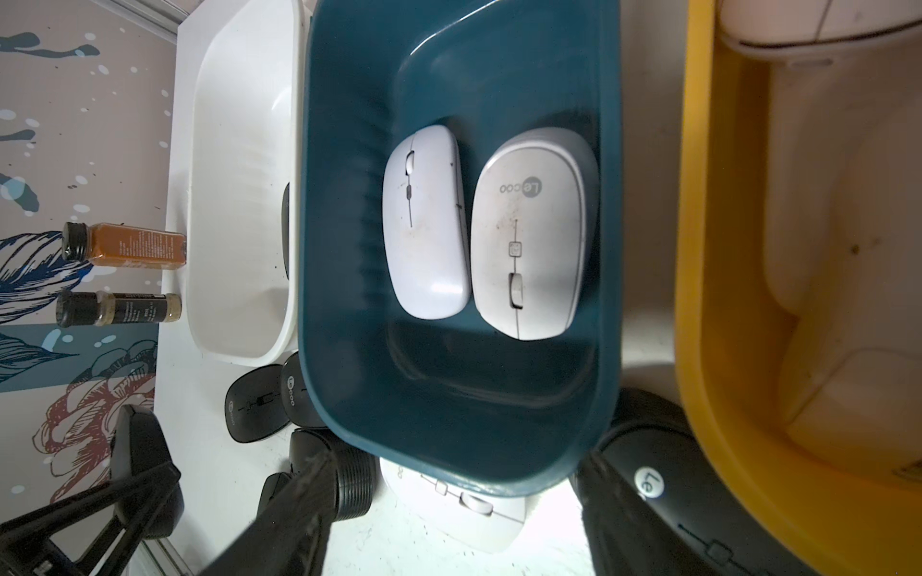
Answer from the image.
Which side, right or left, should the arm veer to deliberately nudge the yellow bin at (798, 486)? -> Right
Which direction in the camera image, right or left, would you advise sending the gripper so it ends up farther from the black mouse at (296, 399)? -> Right
